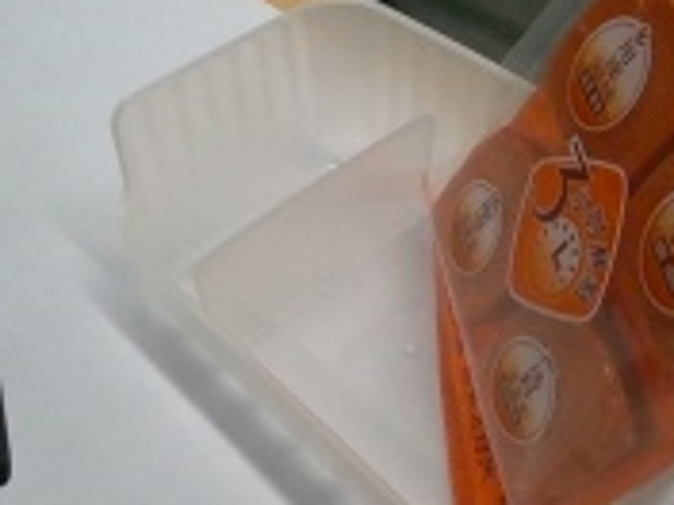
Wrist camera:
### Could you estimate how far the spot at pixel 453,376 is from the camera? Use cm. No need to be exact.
~33 centimeters

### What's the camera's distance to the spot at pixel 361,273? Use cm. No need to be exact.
~38 centimeters

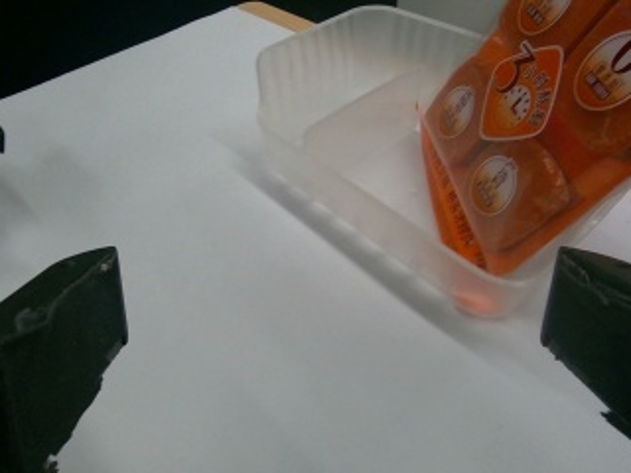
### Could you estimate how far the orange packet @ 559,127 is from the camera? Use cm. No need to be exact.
~22 centimeters

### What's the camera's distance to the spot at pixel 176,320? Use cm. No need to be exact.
~27 centimeters

